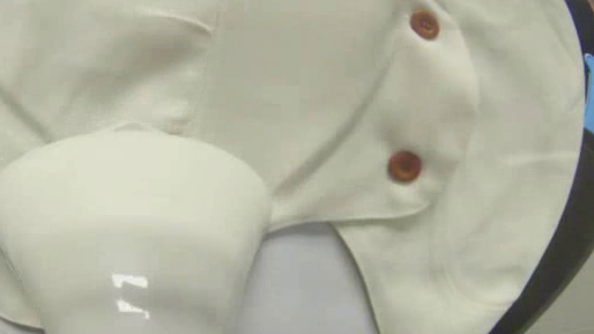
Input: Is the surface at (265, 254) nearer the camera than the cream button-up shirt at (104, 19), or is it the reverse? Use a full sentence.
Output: Of the two, the surface at (265, 254) and the cream button-up shirt at (104, 19), the one nearest the camera is the cream button-up shirt at (104, 19).
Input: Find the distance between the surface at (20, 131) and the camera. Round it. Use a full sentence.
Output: Along the camera's viewing axis, the surface at (20, 131) is 0.13 meters out.
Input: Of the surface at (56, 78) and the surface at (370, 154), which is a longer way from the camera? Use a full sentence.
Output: Between the surface at (56, 78) and the surface at (370, 154), the greater distance from the camera belongs to the surface at (370, 154).
